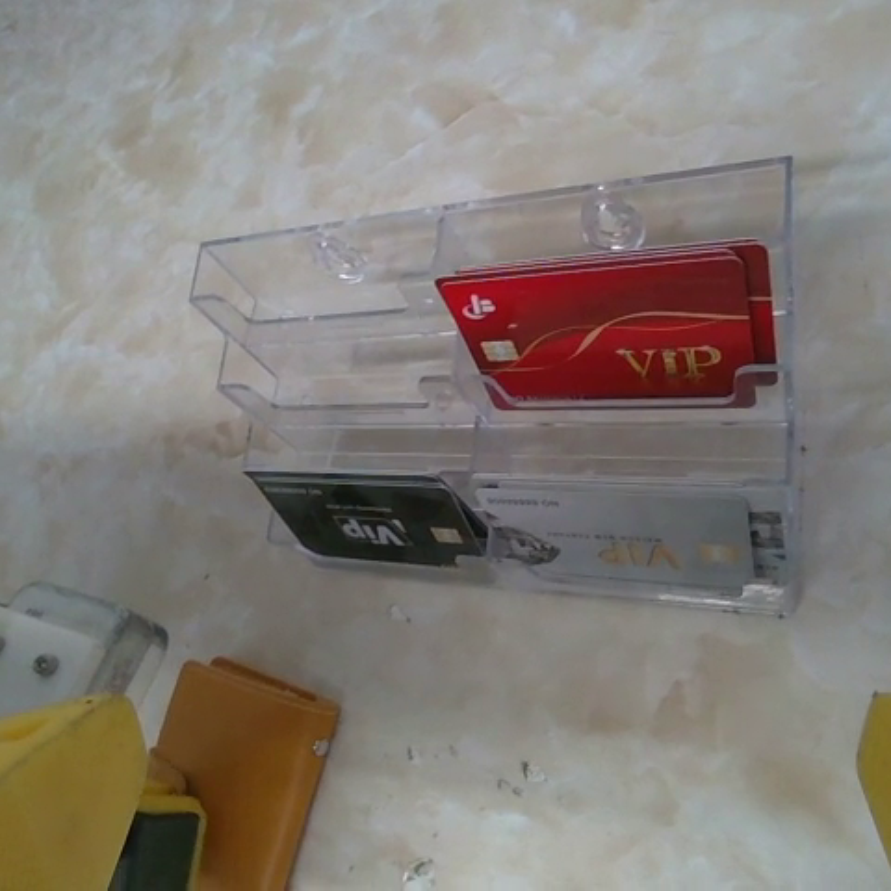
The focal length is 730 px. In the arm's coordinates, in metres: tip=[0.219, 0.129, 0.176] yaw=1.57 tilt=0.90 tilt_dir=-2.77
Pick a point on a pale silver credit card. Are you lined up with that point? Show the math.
Pale silver credit card: pixel (628, 554)
Spot straight below the gripper: (711, 729)
Gap right in the image ≈ -0.018 m
Gap up in the image ≈ 0.055 m
Image right, in the arm's axes = (cos(yaw), sin(yaw)) = (cos(1.57), sin(1.57)) = (0.001, 1.000)
Image up, in the arm's axes = (-sin(yaw), cos(yaw)) = (-1.000, 0.001)
Move = gap right · image right + gap up · image up = -0.018 · (0.001, 1.000) + 0.055 · (-1.000, 0.001) = (-0.055, -0.018) m
Goal = tip + move = (0.219, 0.129) + (-0.055, -0.018) = (0.164, 0.111) m
Length of the move = √((-0.055)² + (-0.018)²) = 0.058 m
Lined up (within 0.02 m)? 0.058 ≥ 0.02, so no
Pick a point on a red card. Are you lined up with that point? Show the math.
Red card: pixel (609, 335)
Spot straight below the gripper: (711, 729)
Gap right in the image ≈ -0.006 m
Gap up in the image ≈ 0.106 m
Image right, in the arm's axes = (cos(yaw), sin(yaw)) = (cos(1.57), sin(1.57)) = (0.001, 1.000)
Image up, in the arm's axes = (-sin(yaw), cos(yaw)) = (-1.000, 0.001)
Move = gap right · image right + gap up · image up = -0.006 · (0.001, 1.000) + 0.106 · (-1.000, 0.001) = (-0.106, -0.006) m
Goal = tip + move = (0.219, 0.129) + (-0.106, -0.006) = (0.113, 0.123) m
Length of the move = √((-0.106)² + (-0.006)²) = 0.106 m
Lined up (within 0.02 m)? 0.106 ≥ 0.02, so no
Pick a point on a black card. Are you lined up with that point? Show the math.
Black card: pixel (359, 524)
Spot straight below the gripper: (711, 729)
Gap right in the image ≈ -0.120 m
Gap up in the image ≈ 0.075 m
Image right, in the arm's axes = (cos(yaw), sin(yaw)) = (cos(1.57), sin(1.57)) = (0.001, 1.000)
Image up, in the arm's axes = (-sin(yaw), cos(yaw)) = (-1.000, 0.001)
Move = gap right · image right + gap up · image up = -0.120 · (0.001, 1.000) + 0.075 · (-1.000, 0.001) = (-0.075, -0.120) m
Goal = tip + move = (0.219, 0.129) + (-0.075, -0.120) = (0.144, 0.009) m
Length of the move = √((-0.075)² + (-0.120)²) = 0.142 m
Lined up (within 0.02 m)? 0.142 ≥ 0.02, so no
